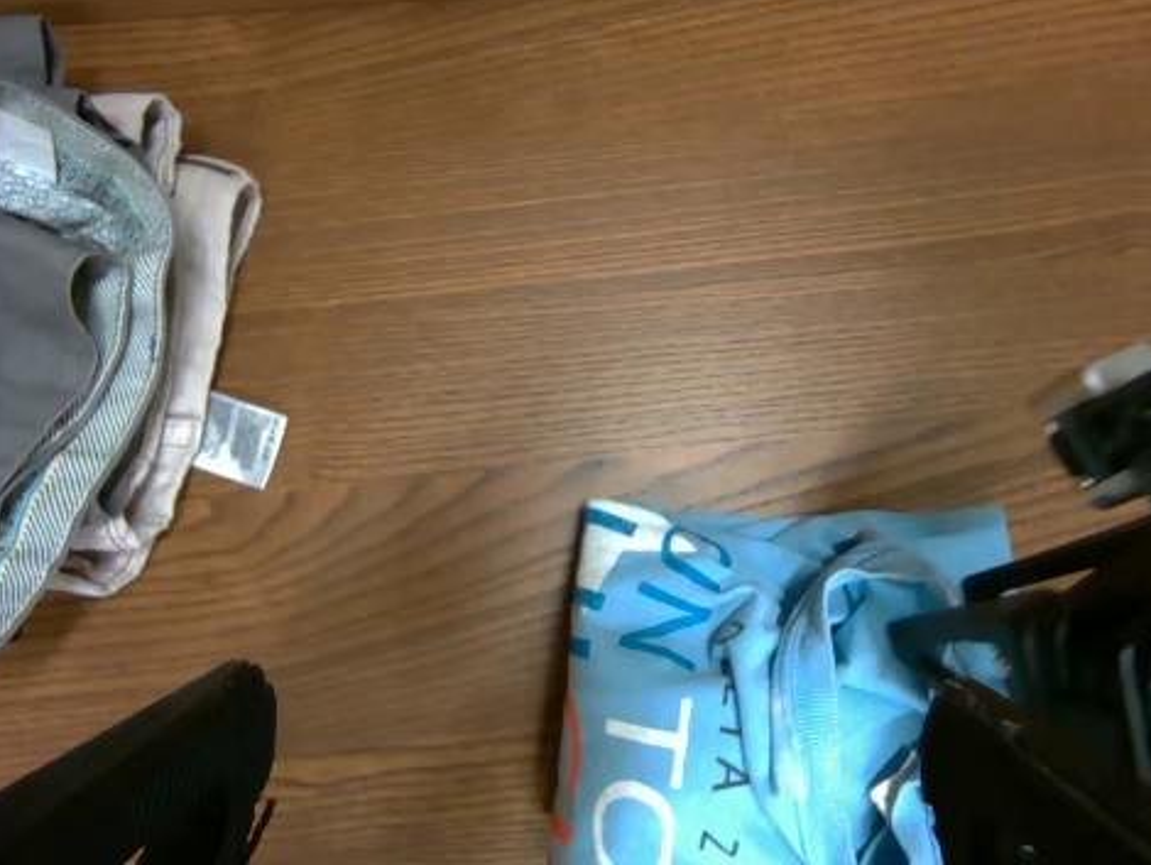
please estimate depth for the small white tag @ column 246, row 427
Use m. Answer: 0.377 meters
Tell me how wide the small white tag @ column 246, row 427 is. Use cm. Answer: 3.7 centimeters
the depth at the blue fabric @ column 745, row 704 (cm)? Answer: 30.6 centimeters
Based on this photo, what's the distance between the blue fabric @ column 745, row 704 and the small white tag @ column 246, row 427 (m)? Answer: 0.259 meters
